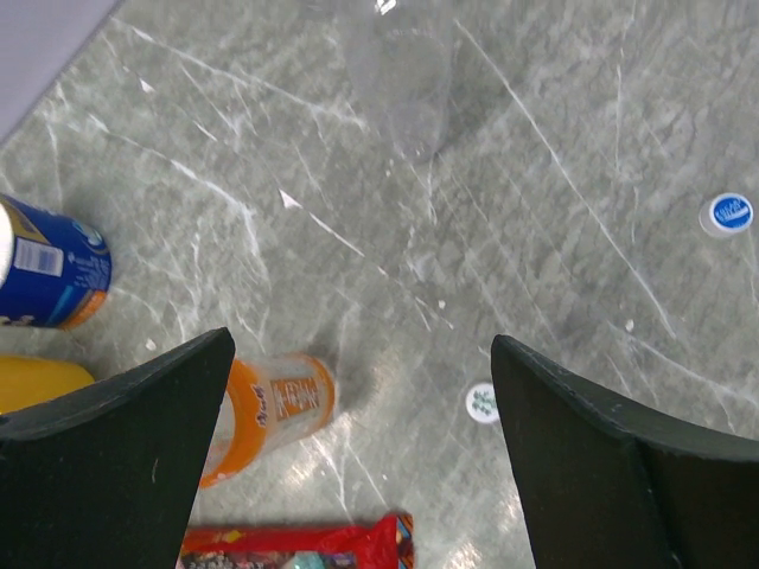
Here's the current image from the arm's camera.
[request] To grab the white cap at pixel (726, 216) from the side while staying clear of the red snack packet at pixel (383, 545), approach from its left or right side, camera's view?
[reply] right
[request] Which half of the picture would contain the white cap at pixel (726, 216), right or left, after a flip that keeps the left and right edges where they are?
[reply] right
